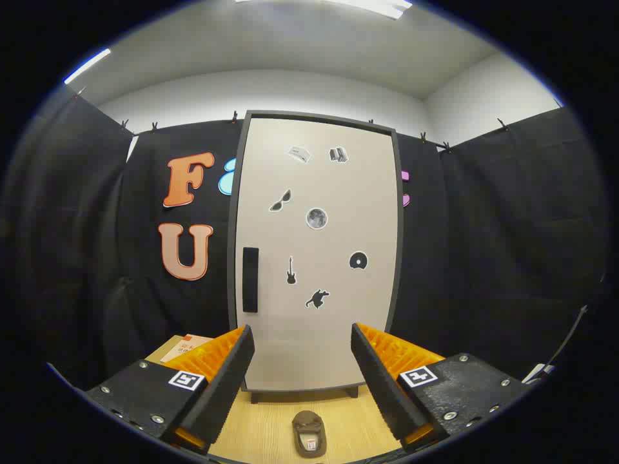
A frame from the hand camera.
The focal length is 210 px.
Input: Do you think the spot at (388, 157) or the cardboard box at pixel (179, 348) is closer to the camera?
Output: spot at (388, 157)
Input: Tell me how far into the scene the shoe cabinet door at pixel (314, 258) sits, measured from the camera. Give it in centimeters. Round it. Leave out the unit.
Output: 41
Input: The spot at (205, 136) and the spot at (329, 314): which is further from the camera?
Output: spot at (205, 136)
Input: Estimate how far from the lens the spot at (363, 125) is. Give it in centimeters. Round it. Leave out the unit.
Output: 46
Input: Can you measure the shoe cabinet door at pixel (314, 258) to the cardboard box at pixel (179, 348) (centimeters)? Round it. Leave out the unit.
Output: 63
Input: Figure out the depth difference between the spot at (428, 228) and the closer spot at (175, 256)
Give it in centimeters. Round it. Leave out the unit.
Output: 27
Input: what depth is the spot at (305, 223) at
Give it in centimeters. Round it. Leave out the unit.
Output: 41
